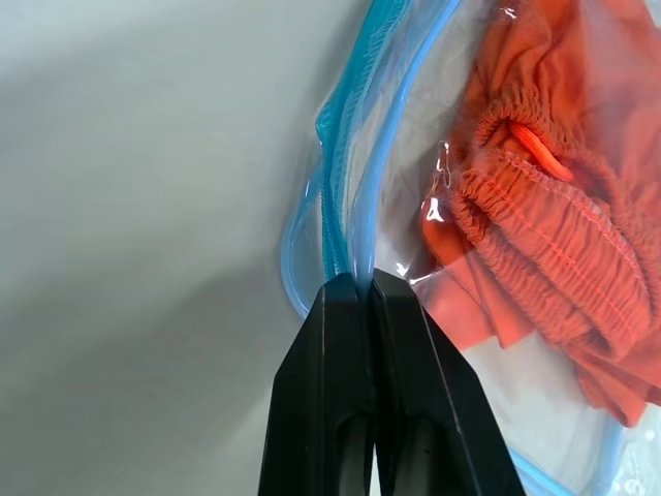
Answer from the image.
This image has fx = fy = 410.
**Question:** Between the spot at pixel (148, 319) and the spot at pixel (626, 352), which is nearer the lens? Answer in JSON.
**Answer:** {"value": "spot at pixel (148, 319)"}

